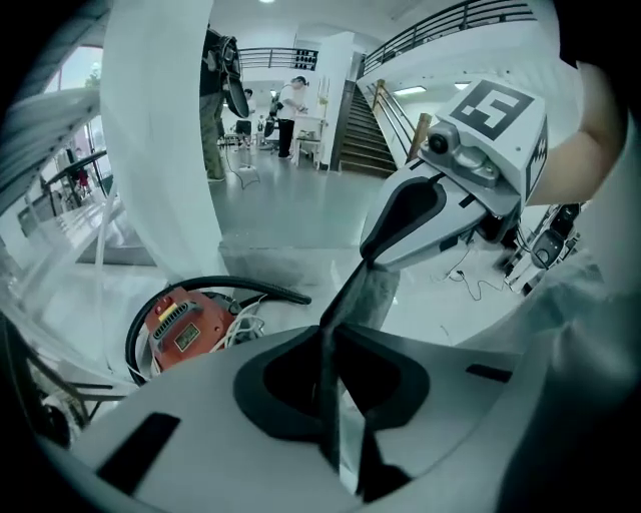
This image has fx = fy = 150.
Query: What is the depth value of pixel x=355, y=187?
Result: About 162.2 centimetres.
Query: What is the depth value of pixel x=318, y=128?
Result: About 186.7 centimetres.
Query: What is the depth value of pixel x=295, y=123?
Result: About 182.1 centimetres.
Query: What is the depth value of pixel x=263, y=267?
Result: About 75.5 centimetres.
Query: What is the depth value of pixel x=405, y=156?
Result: About 227.7 centimetres.
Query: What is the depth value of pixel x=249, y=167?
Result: About 174.2 centimetres.
